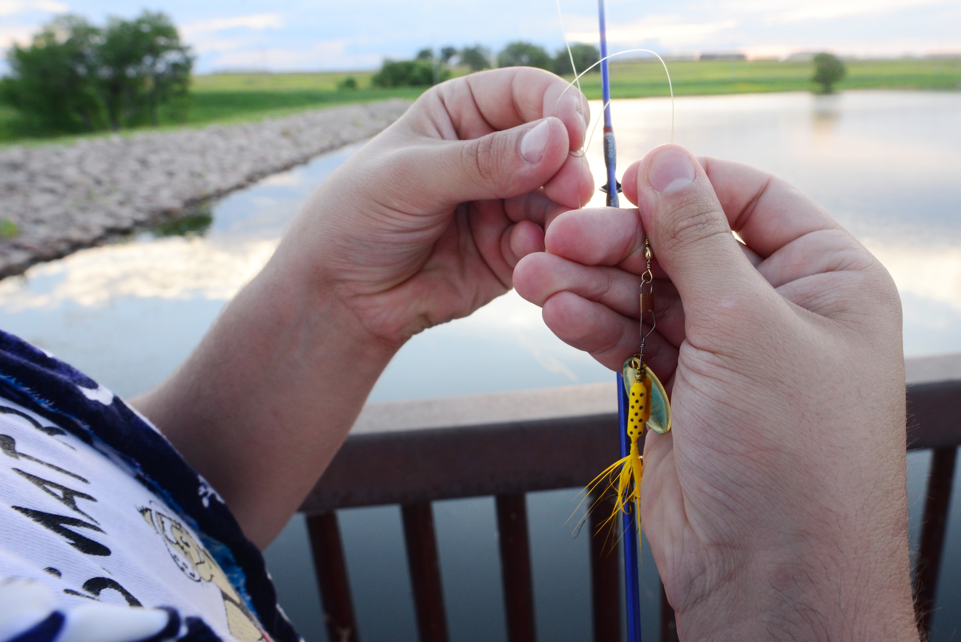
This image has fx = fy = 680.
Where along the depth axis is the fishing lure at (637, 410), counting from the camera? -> Depth: 207 millimeters.
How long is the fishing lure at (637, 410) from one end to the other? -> My estimate is 85 millimeters.
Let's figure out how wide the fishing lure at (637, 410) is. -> I'd say 16 millimeters.
